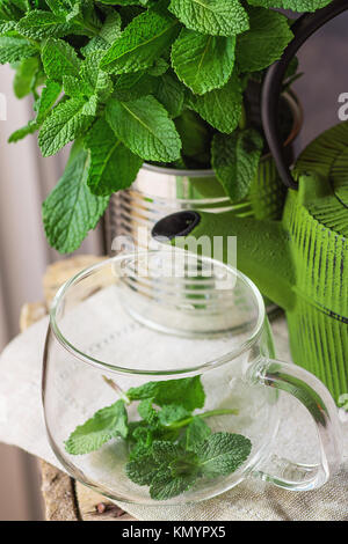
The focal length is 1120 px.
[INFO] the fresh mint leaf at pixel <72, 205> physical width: 26mm
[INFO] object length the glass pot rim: 84mm
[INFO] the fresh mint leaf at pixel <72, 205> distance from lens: 496mm
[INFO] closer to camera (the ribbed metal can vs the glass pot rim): The glass pot rim
